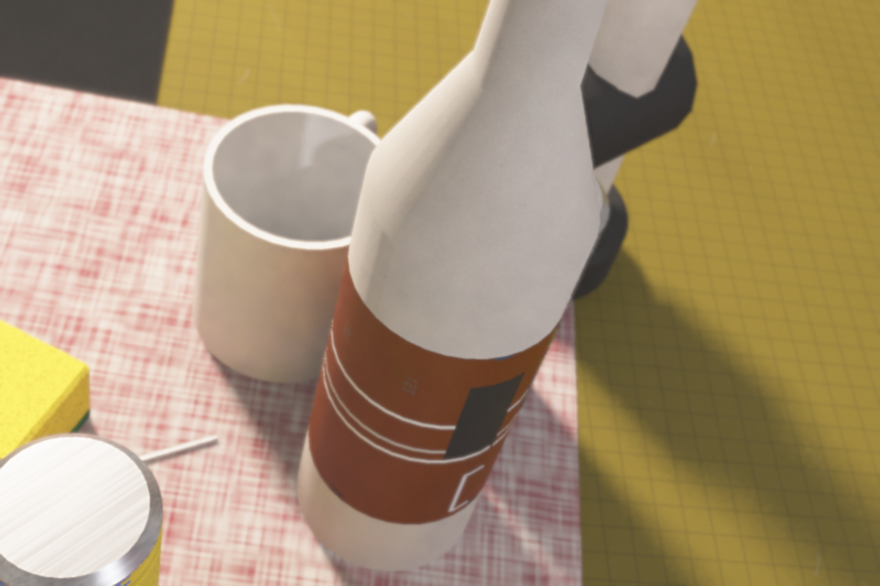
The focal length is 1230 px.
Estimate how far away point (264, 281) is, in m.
0.499
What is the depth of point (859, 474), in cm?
58.8
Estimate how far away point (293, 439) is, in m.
0.534
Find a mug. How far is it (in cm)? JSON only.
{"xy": [288, 196], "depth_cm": 57.1}
